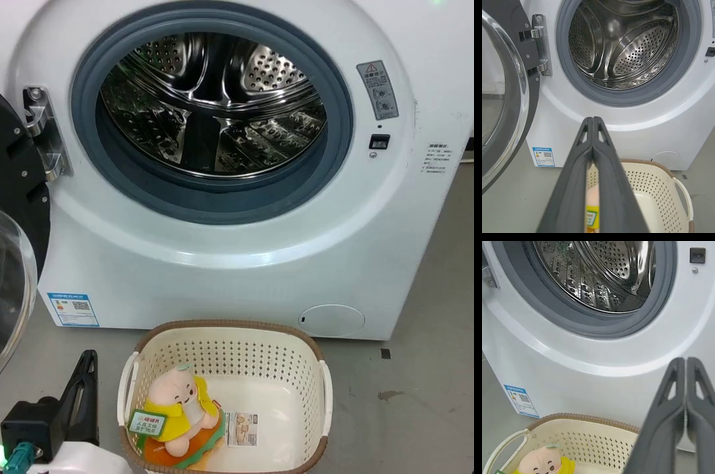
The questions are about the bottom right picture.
I'd like to know the distance between the spot at (551,291) and the spot at (516,283). (in centimetres) Roughly is fine. 7
I'd like to know the distance between the spot at (553,390) and the spot at (705,257). (in centimetres) Roughly is fine. 48
I'd like to know the distance between the spot at (639,272) and the spot at (696,303). (in centimetres) Roughly is fine. 46
How far is the spot at (696,303) from me, looking through this camera? (in centimetres) Roughly is fine. 39
Which is the more faraway one, the spot at (551,291) or the spot at (639,272)? spot at (639,272)
Could you estimate how far the spot at (553,390) is from the camera? (in centimetres) Roughly is fine. 68
Determine the additional camera distance of the spot at (516,283) over the spot at (705,257). (in centimetres) Roughly is fine. 22
